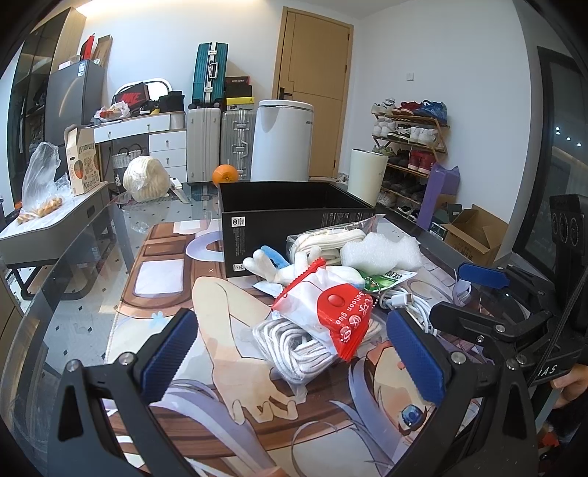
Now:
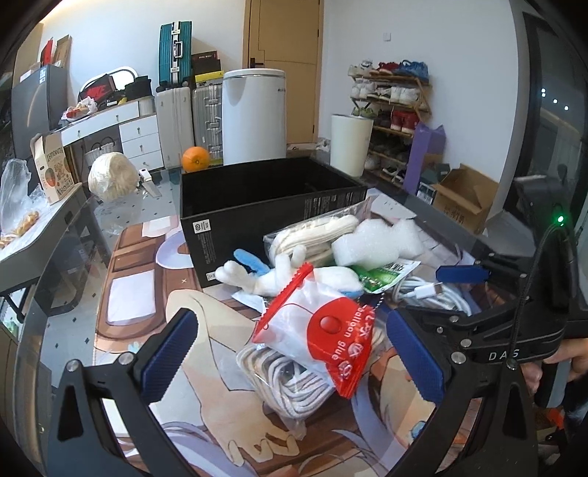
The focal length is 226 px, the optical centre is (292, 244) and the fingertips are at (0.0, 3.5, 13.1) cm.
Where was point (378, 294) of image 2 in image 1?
[376, 292]
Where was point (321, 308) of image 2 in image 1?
[329, 288]
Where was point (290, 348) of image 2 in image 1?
[302, 315]
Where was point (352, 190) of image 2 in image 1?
[362, 210]
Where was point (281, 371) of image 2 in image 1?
[291, 340]
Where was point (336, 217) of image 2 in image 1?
[347, 228]
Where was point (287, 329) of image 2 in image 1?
[302, 298]
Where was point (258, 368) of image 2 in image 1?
[272, 335]
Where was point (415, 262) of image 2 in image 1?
[413, 273]
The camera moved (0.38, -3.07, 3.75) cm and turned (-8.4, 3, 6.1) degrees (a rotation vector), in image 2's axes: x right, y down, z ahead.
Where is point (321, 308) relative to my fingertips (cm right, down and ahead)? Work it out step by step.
In image 1: (329, 288)
Lens distortion: small
With the camera's turn undone = (329, 288) rotated by (8.4, -3, -6.1) degrees = (319, 251)
Shift in y = 251 - 308 = -57 px
Pixels from centre = 251 - 244 = 7 px
Depth = (focal length * move down - pixels from centre * move ahead) / shift = (226 * (-3.07) - 7 * 3.75) / (-57) = (-693.82 - 26.25) / (-57) = -720.07 / (-57) = 12.6 cm
Right of the camera = (x - centre x) * depth / focal length = (321 - 292) * 12.6 / 226 = 1.6 cm
Down from the camera = (y - centre y) * depth / focal length = (308 - 244) * 12.6 / 226 = 3.6 cm
Offset = (right, down, depth) - fingertips = (1.6, 3.6, 12.6) - (0.0, 3.5, 13.1) = (1.6, 0.1, -0.5) cm
Would the fingertips close on that exact spot? yes
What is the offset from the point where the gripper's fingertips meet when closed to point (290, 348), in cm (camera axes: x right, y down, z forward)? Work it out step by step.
In image 1: (302, 315)
Lens distortion: small
With the camera's turn undone = (302, 315) rotated by (8.4, -3, -6.1) degrees = (296, 279)
Shift in y = 279 - 348 = -69 px
Pixels from centre = 279 - 244 = 35 px
Depth = (focal length * move down - pixels from centre * move ahead) / shift = (226 * (-3.07) - 35 * 3.75) / (-69) = (-693.82 - 131.25) / (-69) = -825.07 / (-69) = 12.0 cm
Right of the camera ~ -0.1 cm
Down from the camera ~ 6.0 cm
Offset = (right, down, depth) - fingertips = (-0.1, 6.0, 12.0) - (0.0, 3.5, 13.1) = (-0.1, 2.5, -1.1) cm
Would the fingertips close on that exact spot? no
